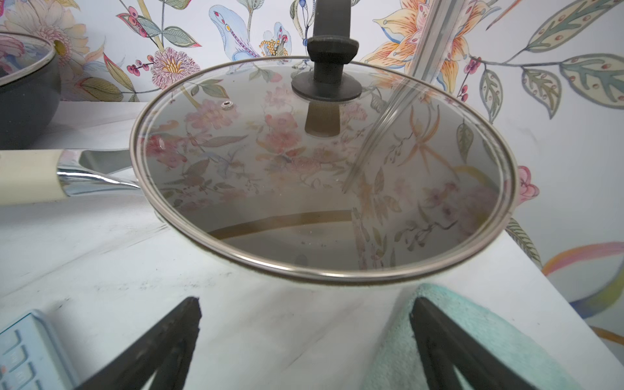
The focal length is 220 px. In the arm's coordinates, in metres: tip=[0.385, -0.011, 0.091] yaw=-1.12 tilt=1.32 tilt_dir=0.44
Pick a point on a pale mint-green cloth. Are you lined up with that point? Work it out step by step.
Pale mint-green cloth: at (395, 371)
Going straight down, the gripper lands at: (298, 361)
Offset right in the image ≈ 0.064 m
Offset up in the image ≈ -0.003 m
Image right, in the arm's axes = (cos(yaw), sin(yaw)) = (cos(-1.12), sin(-1.12)) = (0.436, -0.900)
Image up, in the arm's axes = (-sin(yaw), cos(yaw)) = (0.900, 0.436)
Move = offset right · image right + offset up · image up = 0.064 · (0.436, -0.900) + (-0.003) · (0.900, 0.436) = (0.025, -0.059) m
New position = tip + move = (0.385, -0.011) + (0.025, -0.059) = (0.410, -0.070) m
Length of the move = √(0.025² + (-0.059)²) = 0.064 m
Lined up (within 0.02 m)? 0.064 ≥ 0.02, so no
